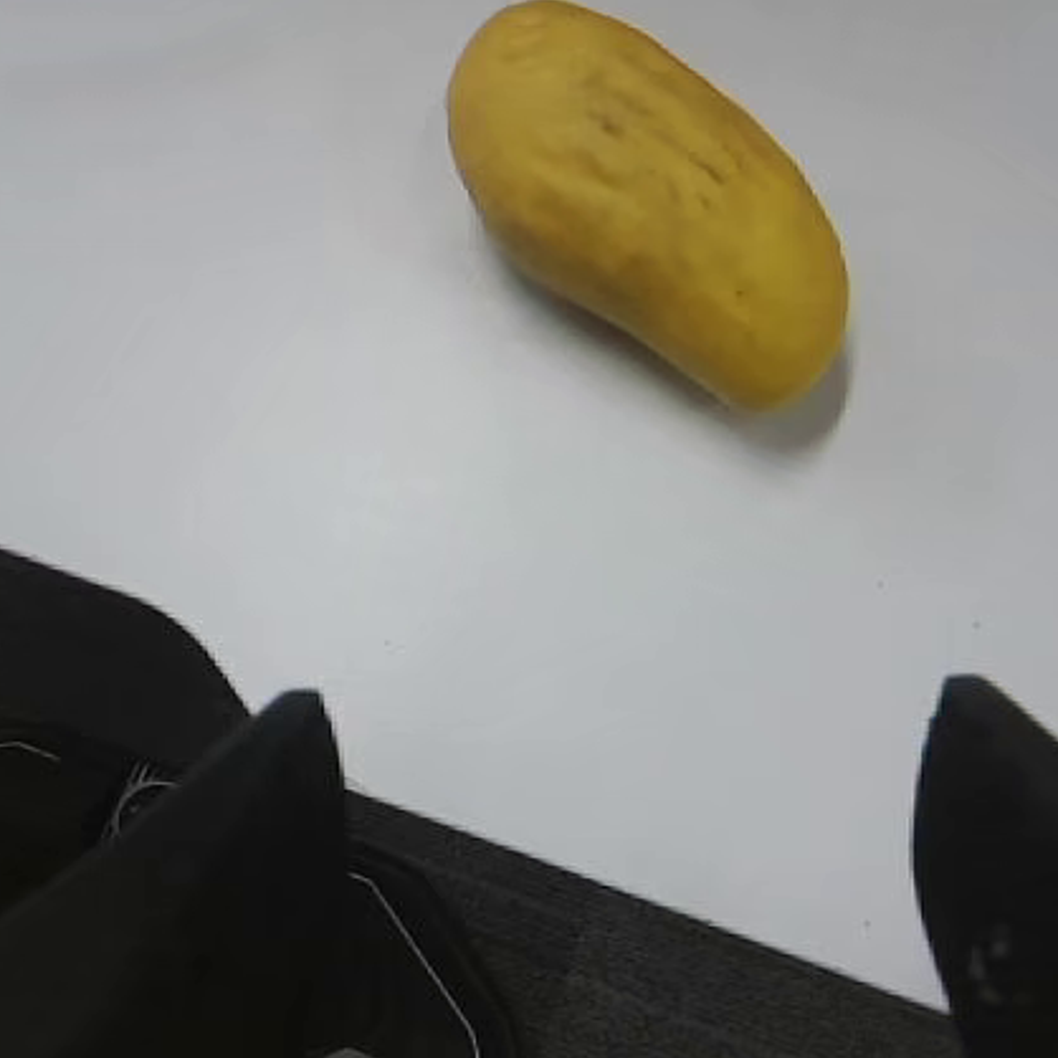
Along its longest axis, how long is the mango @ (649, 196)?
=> 11 centimeters
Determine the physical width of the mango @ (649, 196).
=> 6 centimeters
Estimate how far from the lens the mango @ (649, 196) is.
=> 27 centimeters
